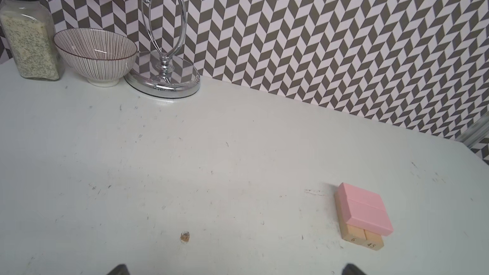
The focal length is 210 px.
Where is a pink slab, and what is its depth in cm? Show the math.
Pixel: (350, 192)
Endpoints: (338, 190), (382, 201)
Apparent size = sqrt((382 - 338)^2 + (201 - 190)^2) = 45 px
Physical size: about 6.5 cm
Depth = focal length * physical size / apparent size = 210 * 6.5 / 45 = 30.3 cm
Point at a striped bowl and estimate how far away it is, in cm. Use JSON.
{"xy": [99, 52], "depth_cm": 39.2}
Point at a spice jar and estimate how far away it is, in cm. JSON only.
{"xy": [27, 22], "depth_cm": 28.8}
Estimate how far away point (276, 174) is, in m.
0.331
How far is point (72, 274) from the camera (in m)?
0.179
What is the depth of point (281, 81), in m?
0.536
